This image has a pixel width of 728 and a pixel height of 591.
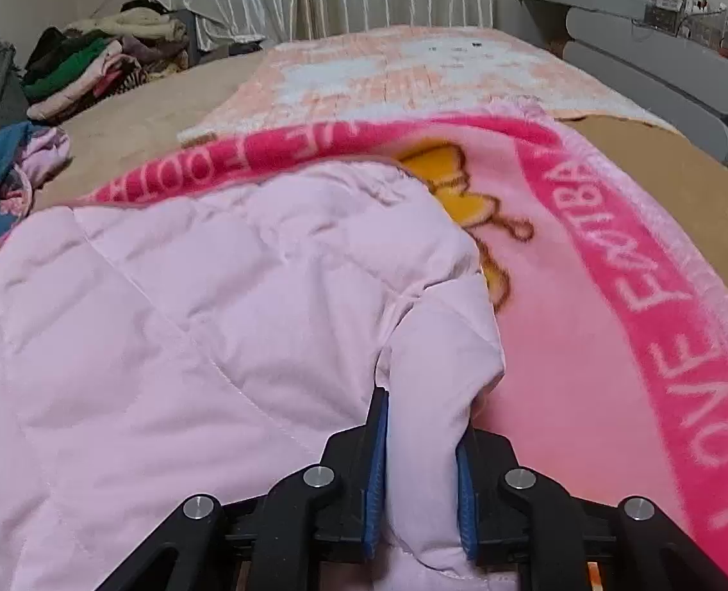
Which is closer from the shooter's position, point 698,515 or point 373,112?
point 698,515

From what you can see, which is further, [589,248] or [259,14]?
[259,14]

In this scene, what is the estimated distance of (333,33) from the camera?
6.622 feet

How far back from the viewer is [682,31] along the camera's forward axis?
3.106ft

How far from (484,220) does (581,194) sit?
0.098 meters

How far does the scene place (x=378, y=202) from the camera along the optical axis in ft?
0.624

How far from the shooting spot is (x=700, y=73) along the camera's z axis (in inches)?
30.20

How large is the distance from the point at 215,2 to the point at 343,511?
2.733m

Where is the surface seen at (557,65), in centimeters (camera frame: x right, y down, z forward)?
(40.8, -52.0, 68.6)

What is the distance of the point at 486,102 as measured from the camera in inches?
19.46

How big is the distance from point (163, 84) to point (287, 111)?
934mm

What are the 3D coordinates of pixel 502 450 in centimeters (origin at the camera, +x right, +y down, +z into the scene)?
(3.1, 3.6, 8.2)

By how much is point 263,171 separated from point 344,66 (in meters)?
0.544

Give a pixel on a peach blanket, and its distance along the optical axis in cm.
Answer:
(409, 70), 68.7 cm

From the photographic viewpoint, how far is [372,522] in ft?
0.215

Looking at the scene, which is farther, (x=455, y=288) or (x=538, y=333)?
(x=538, y=333)

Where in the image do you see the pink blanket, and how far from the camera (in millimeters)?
[614, 332], 205 millimeters

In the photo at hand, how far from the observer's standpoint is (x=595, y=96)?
521mm

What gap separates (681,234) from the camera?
0.255 meters
